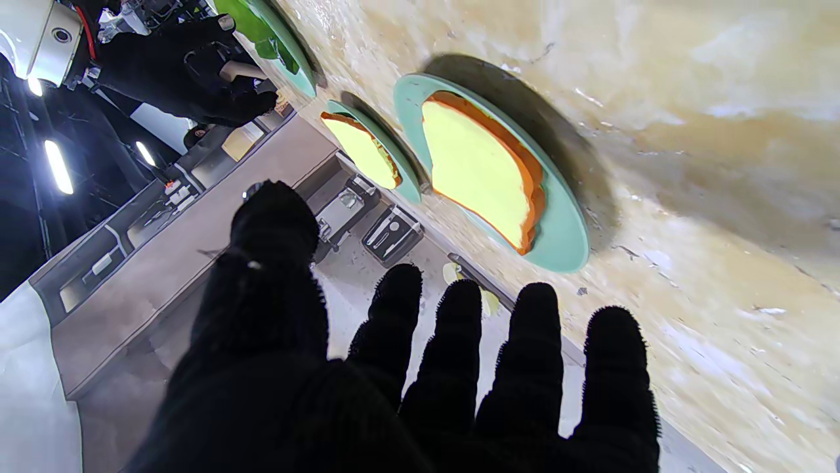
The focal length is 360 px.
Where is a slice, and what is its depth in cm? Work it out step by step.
Location: (485, 168)
Opposite edges: (423, 123), (541, 212)
Span in the image = sqrt((541 - 423)^2 + (212 - 123)^2) = 148 px
Actual span: about 10.2 cm
Depth = focal length * actual span / span in the image = 360 * 10.2 / 148 = 24.8 cm
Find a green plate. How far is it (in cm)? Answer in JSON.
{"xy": [558, 253], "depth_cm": 25.9}
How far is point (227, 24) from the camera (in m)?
0.38
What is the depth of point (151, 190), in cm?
94.9
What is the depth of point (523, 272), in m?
0.44
